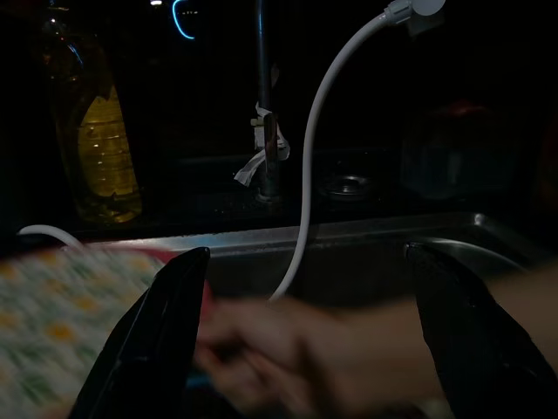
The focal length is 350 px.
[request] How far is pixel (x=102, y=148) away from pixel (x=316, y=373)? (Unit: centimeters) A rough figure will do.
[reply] roughly 36 centimeters
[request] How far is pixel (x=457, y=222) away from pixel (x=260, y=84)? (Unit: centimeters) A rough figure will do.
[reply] roughly 30 centimeters
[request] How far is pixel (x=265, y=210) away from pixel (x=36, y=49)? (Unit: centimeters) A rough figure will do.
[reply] roughly 30 centimeters
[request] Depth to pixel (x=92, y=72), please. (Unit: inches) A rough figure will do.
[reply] roughly 15 inches
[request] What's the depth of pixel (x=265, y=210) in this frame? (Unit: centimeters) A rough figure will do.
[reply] roughly 44 centimeters
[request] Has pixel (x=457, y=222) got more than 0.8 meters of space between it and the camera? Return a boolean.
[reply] false
